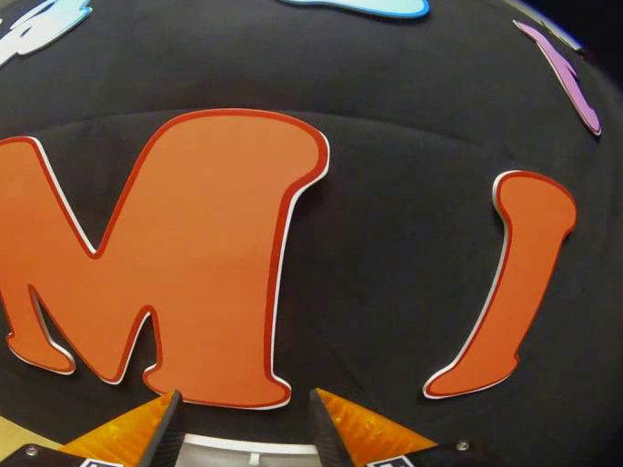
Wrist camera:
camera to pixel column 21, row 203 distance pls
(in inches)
6.1 inches

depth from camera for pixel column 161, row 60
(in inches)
6.5 inches

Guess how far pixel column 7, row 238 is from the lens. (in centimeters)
15.6 centimeters

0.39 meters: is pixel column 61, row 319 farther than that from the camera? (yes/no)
No

